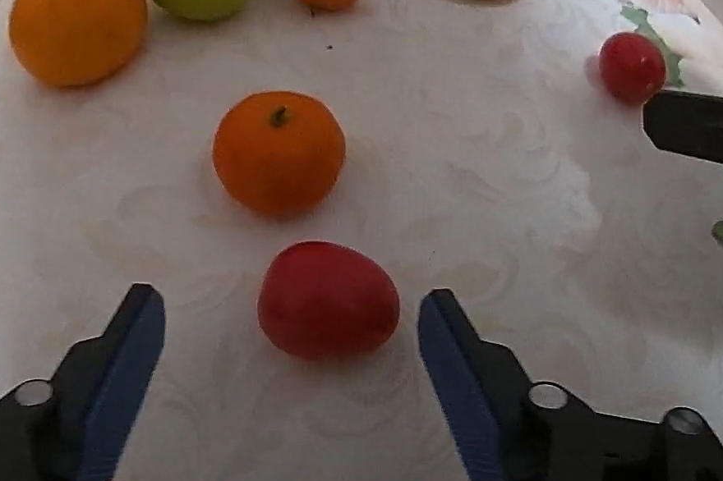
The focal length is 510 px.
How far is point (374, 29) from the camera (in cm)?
20.6
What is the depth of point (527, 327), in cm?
12.7
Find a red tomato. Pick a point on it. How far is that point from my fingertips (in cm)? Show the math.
Where the fingertips would meet: at (292, 298), depth ≈ 13.1 cm
Red tomato: at (329, 311), depth ≈ 11.0 cm
Forward = object depth - fingertip depth = 11.0 - 13.1 = -2.1 cm
Right of the fingertips ≈ 0.8 cm
Down from the fingertips ≈ -0.2 cm
Distance = √(forward² + right² + down²) = √((-2.1)² + 0.8² + (-0.2)²) = 2.3 cm
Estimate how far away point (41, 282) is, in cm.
13.6
